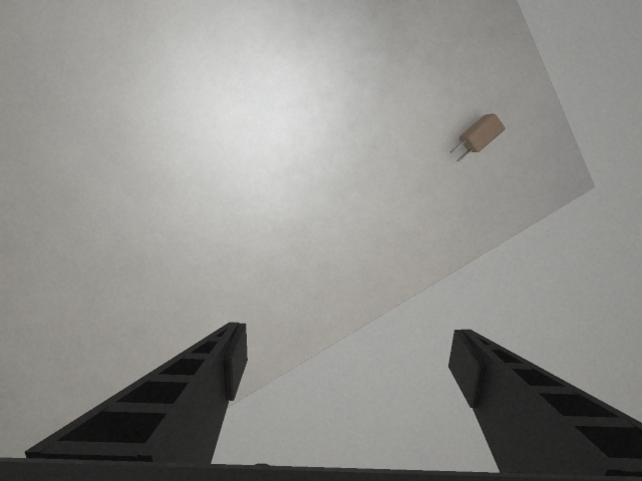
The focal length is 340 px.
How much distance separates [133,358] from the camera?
1.471ft

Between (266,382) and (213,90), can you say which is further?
(266,382)

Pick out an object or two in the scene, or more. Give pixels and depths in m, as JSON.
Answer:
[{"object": "plug", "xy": [479, 134], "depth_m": 0.355}]

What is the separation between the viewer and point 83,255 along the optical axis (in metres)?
0.41

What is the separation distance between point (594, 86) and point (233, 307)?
55.71 inches

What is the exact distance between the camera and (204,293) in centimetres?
42.4

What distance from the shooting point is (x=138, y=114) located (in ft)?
1.19

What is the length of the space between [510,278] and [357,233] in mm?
1196

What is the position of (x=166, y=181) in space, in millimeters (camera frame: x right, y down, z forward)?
(-177, -67, 383)

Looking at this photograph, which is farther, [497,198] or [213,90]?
[497,198]

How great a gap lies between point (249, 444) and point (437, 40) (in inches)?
68.02

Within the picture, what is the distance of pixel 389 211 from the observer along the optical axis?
40.2 cm

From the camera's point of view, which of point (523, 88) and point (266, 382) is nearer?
point (523, 88)

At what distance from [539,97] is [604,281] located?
4.575 ft

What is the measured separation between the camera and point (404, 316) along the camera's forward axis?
4.549 ft

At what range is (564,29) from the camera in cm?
109.9

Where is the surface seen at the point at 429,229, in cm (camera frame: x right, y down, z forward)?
(13.3, -1.3, 41.0)

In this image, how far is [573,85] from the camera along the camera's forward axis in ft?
3.77
